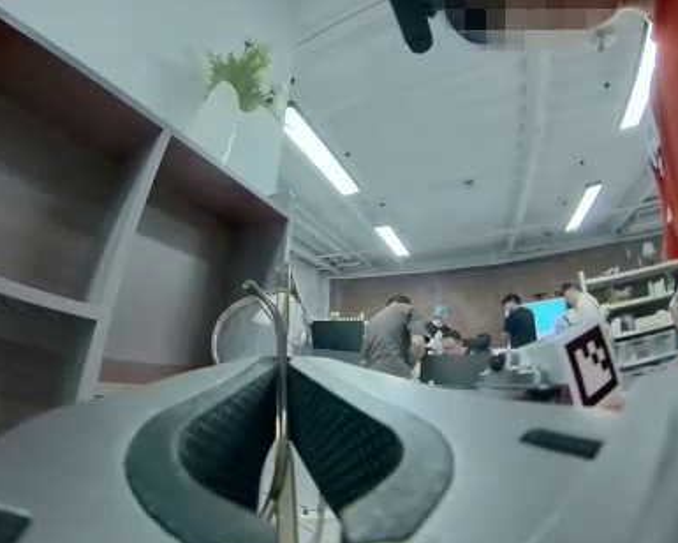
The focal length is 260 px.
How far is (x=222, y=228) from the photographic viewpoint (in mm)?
457

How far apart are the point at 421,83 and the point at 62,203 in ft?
7.670

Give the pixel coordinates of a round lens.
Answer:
[243, 332]

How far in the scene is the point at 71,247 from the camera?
0.718 feet

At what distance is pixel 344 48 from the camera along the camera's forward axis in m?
1.486

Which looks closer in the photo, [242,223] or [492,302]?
[242,223]

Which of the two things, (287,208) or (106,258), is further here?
(287,208)

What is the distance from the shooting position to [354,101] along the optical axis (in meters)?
1.961

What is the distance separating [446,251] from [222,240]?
496.4 centimetres

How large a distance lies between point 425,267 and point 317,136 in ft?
12.537

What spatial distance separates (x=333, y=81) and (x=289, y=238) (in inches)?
76.18

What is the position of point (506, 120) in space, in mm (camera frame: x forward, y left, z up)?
(2117, -1624, 1299)

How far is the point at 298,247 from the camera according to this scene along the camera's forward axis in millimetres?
4813

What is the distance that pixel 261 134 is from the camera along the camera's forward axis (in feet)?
1.932

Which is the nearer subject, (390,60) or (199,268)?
(199,268)

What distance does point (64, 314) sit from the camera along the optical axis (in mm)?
151

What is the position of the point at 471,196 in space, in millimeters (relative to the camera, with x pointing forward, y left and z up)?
(3359, -1765, 920)

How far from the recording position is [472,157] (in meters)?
2.644
